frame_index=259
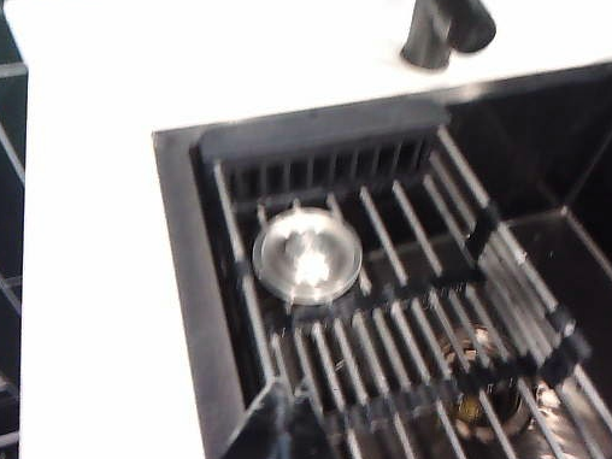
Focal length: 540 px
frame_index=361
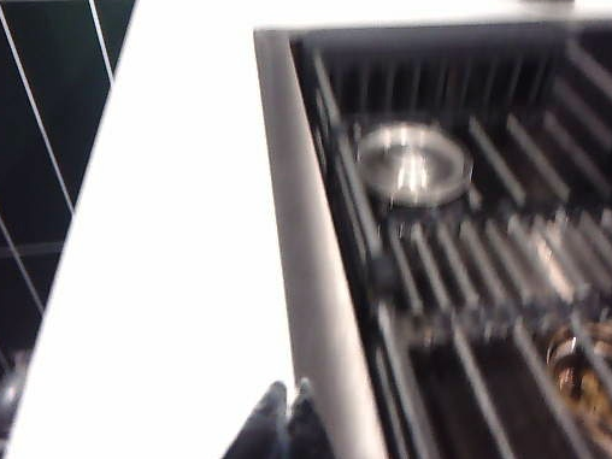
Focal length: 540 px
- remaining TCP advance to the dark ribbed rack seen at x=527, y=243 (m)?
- 0.209 m
